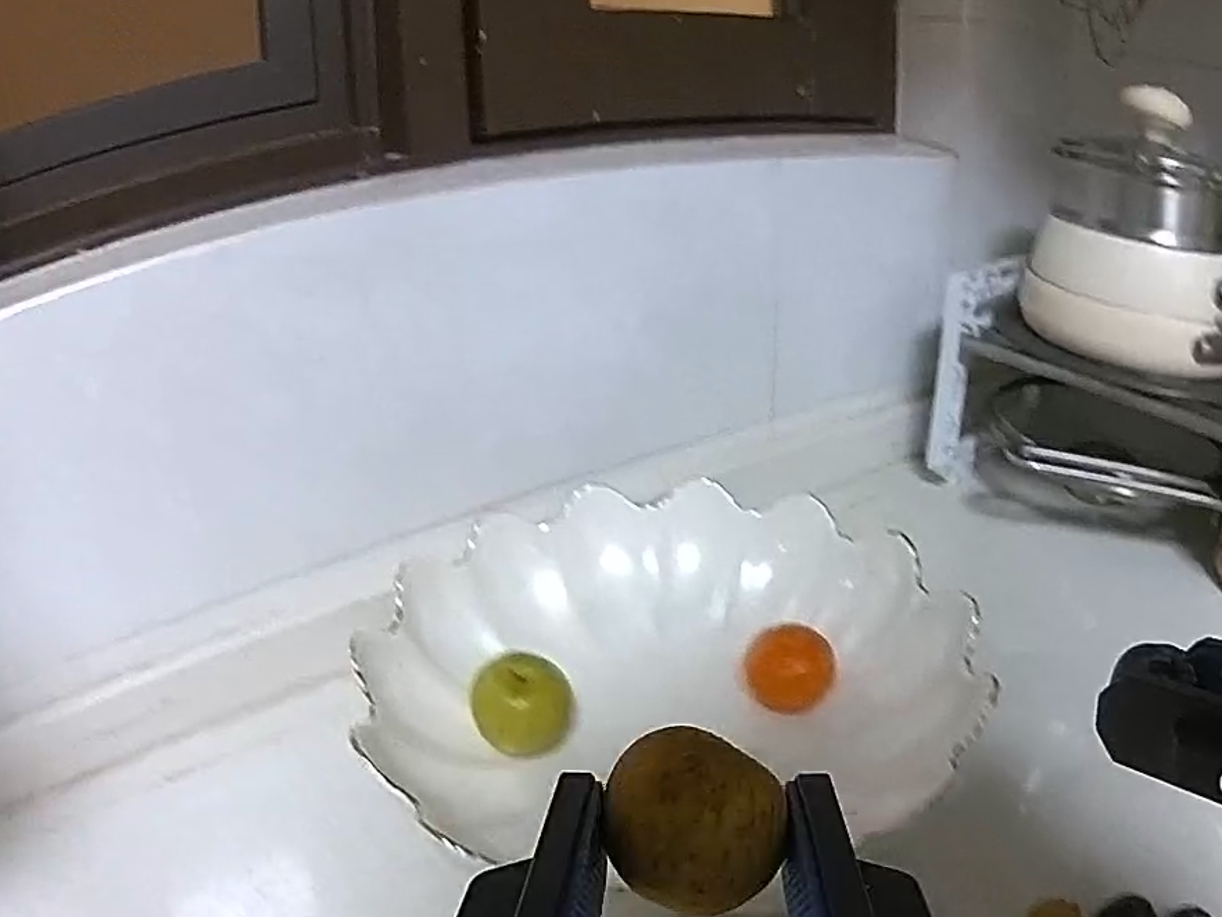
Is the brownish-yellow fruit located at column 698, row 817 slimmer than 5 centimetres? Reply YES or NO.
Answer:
YES.
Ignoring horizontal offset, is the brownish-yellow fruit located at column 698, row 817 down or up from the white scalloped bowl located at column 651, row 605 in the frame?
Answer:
down
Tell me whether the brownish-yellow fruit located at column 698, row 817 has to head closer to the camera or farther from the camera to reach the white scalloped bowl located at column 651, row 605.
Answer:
farther
